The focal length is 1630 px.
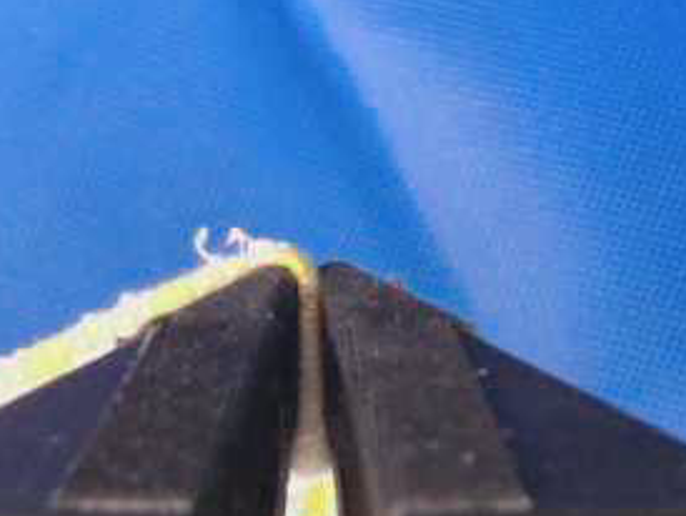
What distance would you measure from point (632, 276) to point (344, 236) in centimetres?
4.7

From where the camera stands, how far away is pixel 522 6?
0.275m

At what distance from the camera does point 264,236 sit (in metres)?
0.264

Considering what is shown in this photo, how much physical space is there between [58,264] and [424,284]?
5.9 cm

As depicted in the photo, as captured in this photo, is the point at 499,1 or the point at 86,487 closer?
the point at 86,487

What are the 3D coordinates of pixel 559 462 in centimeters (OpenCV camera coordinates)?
(1.3, 1.2, 9.5)

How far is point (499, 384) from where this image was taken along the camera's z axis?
4.39 inches

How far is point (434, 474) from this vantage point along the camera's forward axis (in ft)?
0.303

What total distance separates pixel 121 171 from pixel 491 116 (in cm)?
6.2

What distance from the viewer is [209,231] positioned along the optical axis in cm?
26.4

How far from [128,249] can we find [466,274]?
55mm

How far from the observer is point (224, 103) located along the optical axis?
0.271 metres

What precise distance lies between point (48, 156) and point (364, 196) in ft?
0.174

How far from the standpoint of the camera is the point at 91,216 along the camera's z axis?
26.6 cm

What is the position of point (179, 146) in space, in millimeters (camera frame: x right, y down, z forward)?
(-27, -18, 269)

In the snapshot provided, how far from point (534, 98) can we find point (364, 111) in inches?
1.11

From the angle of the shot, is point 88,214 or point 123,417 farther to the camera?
point 88,214

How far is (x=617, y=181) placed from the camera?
0.870ft

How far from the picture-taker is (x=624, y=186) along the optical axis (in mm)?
265

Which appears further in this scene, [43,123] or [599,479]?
[43,123]

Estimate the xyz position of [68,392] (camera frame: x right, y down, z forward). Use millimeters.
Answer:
(-19, 9, 110)
